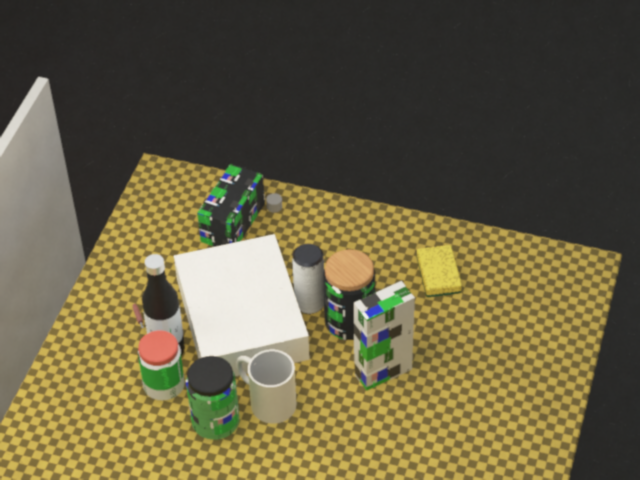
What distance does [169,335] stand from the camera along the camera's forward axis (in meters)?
2.568

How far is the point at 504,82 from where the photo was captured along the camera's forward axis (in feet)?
13.868

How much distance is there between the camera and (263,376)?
2.599 metres

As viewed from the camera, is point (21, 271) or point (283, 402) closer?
point (283, 402)

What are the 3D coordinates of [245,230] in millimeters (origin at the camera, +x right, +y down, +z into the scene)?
(-136, -17, 2853)

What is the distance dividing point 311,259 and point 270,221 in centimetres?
26.0

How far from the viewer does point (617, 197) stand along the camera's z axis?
3.940m

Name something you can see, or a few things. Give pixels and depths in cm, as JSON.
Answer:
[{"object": "can", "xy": [308, 277], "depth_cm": 265.5}]

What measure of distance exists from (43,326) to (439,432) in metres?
0.994

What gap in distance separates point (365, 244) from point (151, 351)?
19.39 inches

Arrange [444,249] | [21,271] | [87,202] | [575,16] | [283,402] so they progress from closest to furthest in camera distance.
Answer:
[283,402] → [444,249] → [21,271] → [87,202] → [575,16]

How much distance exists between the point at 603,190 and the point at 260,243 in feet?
4.801

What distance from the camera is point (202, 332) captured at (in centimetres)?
262.5

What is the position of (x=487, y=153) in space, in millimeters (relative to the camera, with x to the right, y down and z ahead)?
(435, -224, 4051)

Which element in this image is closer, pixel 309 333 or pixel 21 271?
pixel 309 333

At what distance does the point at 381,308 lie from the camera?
2.490 metres

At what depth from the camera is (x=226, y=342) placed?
8.564 ft

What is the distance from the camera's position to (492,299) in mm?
2747
